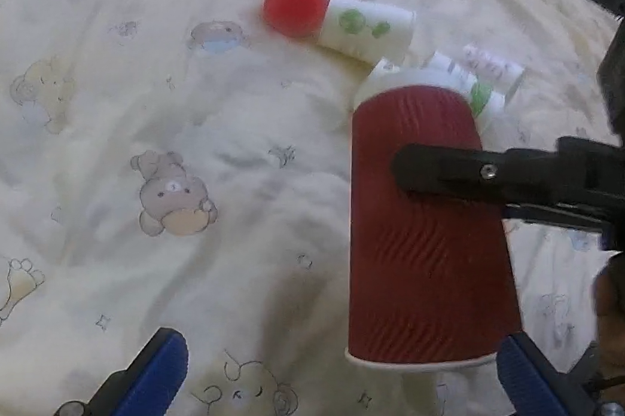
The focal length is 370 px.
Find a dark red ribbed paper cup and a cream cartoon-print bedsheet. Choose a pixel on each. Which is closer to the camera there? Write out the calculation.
Dark red ribbed paper cup: at (433, 299), depth ~ 13.4 cm
Cream cartoon-print bedsheet: at (121, 158), depth ~ 20.7 cm
Compare the depths: 13.4 < 20.7
Closer: dark red ribbed paper cup
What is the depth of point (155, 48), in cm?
25.0
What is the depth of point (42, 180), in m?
0.177
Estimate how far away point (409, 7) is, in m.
0.399
